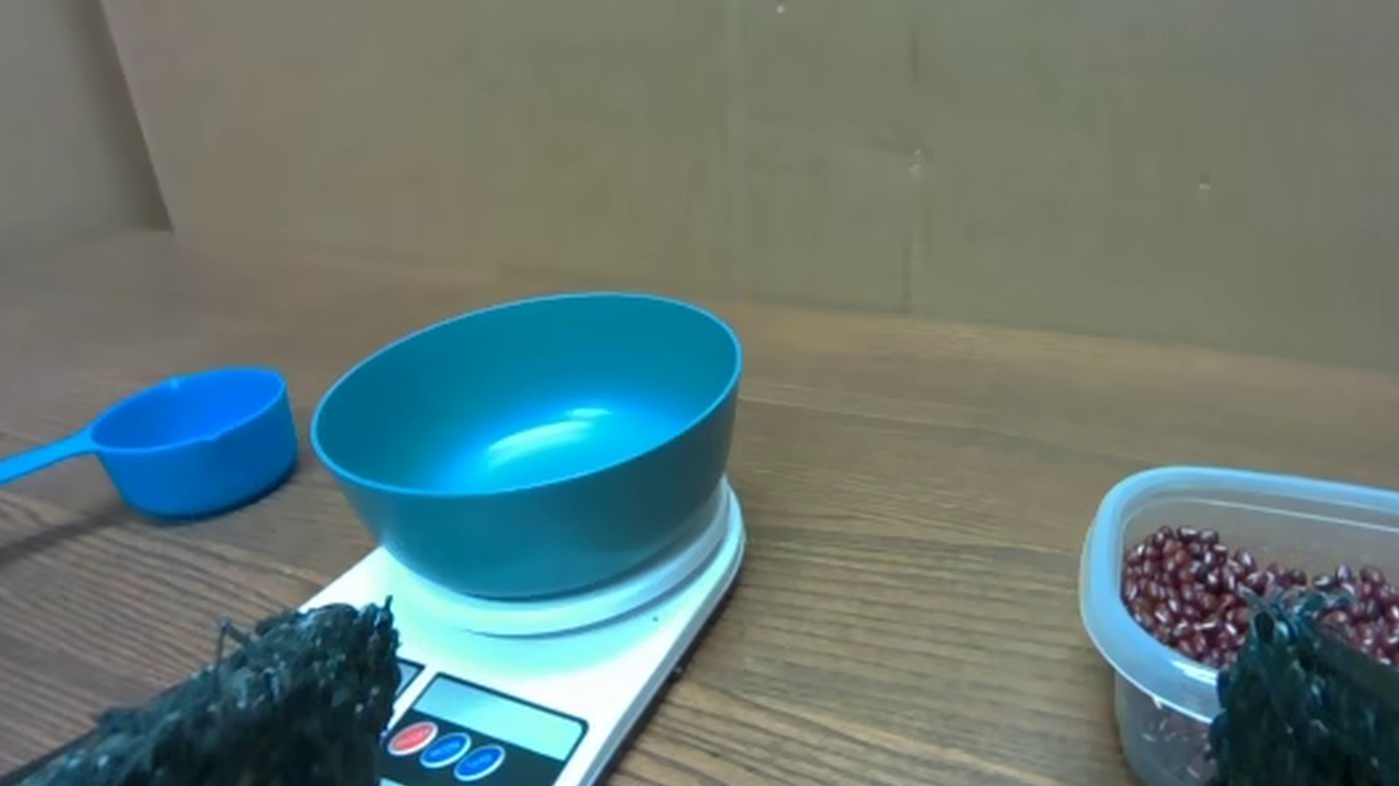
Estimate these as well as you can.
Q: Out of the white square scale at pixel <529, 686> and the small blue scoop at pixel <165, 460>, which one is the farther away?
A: small blue scoop
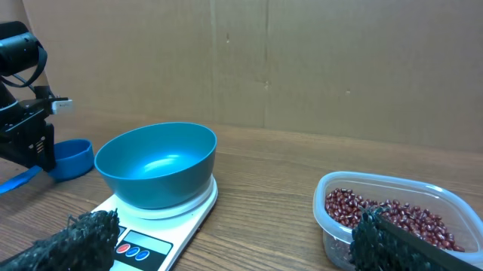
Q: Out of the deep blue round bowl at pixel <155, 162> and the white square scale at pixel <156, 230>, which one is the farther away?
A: deep blue round bowl
